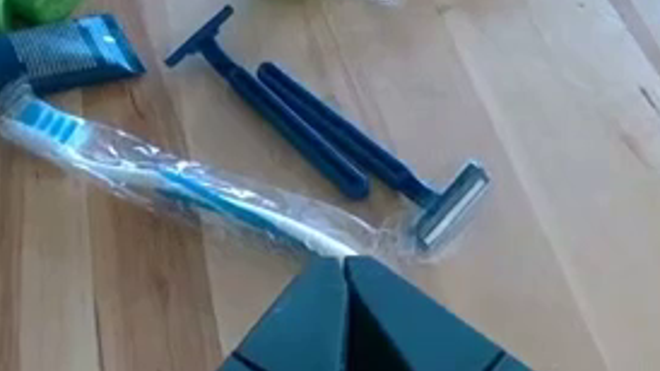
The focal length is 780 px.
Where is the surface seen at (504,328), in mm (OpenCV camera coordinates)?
(63, 52, 294)

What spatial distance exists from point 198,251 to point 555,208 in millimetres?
146

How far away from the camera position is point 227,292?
0.295 metres

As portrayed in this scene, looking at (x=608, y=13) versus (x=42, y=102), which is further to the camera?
(x=608, y=13)

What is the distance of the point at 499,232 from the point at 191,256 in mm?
123

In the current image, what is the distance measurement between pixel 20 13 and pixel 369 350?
329mm

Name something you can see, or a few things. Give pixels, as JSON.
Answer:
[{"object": "clear-wrapped toothbrush", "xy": [179, 179]}]

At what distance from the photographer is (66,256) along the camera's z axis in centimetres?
29.9

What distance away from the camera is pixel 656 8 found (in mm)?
400

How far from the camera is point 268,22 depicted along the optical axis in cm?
37.9

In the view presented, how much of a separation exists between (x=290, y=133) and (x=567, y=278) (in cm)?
12.5

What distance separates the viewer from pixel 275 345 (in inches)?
3.01

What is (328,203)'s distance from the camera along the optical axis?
1.043ft

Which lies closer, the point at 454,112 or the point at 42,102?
the point at 42,102

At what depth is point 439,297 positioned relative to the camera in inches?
11.77

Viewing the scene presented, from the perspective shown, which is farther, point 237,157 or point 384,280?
point 237,157

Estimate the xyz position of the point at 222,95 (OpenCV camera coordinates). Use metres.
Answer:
(-0.049, -0.041, 0.351)

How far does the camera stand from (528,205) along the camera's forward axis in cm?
32.5
